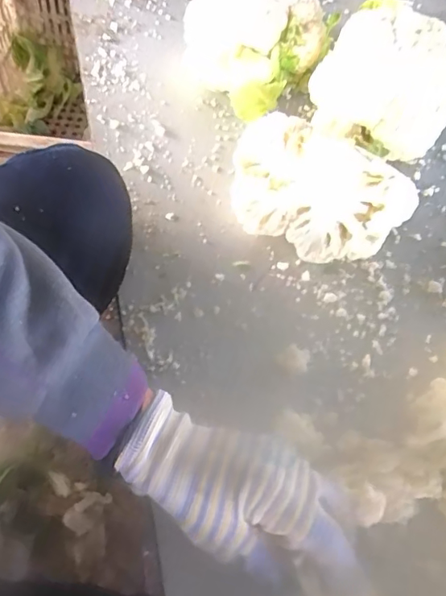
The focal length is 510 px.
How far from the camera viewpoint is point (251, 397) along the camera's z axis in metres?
0.38

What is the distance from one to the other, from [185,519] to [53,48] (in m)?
0.95

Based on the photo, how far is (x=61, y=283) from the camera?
29.6 centimetres

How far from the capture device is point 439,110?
0.46 meters

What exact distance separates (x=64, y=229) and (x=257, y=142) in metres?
0.20

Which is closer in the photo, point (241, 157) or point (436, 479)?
point (436, 479)

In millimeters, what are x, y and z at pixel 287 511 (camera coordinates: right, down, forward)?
(32, 107, 270)

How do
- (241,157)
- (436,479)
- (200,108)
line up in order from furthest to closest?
(200,108)
(241,157)
(436,479)

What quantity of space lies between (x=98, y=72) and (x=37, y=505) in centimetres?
48.5

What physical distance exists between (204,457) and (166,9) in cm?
56.8

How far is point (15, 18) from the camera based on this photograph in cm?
90.6

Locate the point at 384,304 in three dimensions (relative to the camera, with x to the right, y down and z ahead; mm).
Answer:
(131, 5, 435)

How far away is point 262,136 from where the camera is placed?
43.8 centimetres

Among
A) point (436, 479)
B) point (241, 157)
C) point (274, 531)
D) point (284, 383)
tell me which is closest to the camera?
point (274, 531)

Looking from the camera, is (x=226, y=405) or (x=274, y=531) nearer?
(x=274, y=531)

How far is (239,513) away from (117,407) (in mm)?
85

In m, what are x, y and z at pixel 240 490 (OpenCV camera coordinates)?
(0.008, 0.098, 0.271)

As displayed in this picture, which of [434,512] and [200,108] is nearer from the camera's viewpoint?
[434,512]

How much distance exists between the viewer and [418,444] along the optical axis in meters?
0.36

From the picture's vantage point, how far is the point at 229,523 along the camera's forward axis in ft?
0.89

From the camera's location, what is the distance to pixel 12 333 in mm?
264

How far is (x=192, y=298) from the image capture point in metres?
0.41
